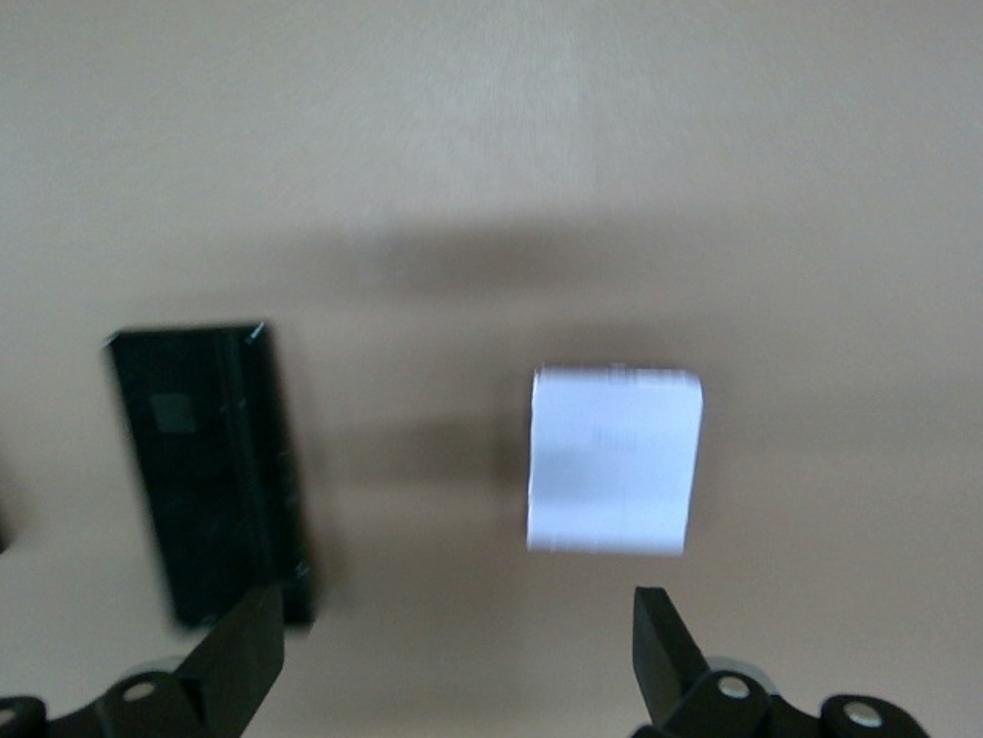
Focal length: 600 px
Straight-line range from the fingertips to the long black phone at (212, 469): 16.8 centimeters.
